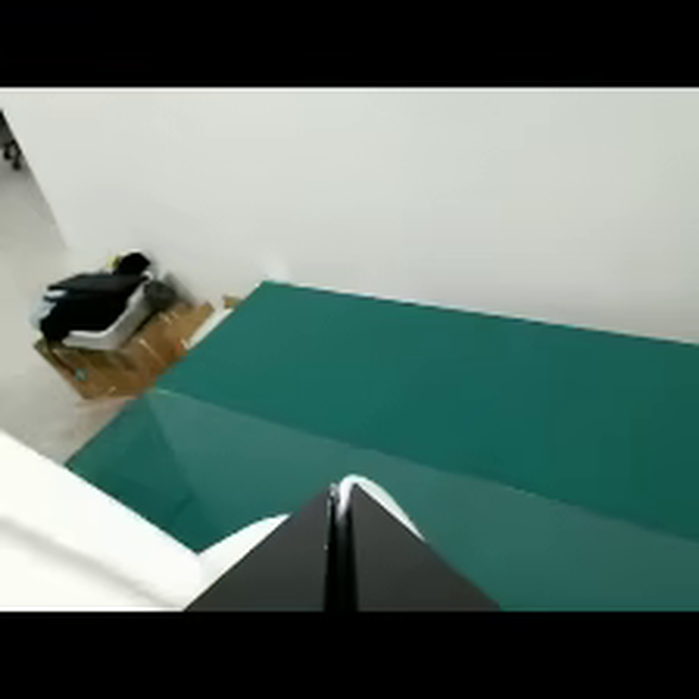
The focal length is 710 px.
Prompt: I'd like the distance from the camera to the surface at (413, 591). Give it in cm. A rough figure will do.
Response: ~11 centimeters

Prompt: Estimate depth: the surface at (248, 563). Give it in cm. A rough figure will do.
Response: ~12 centimeters

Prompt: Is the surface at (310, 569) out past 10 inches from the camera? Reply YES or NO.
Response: NO

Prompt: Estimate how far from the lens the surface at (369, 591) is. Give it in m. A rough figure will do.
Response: ~0.11 meters

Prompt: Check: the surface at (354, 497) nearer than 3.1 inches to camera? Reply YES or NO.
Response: NO

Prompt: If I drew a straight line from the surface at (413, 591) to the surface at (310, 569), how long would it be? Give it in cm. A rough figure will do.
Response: ~2 centimeters

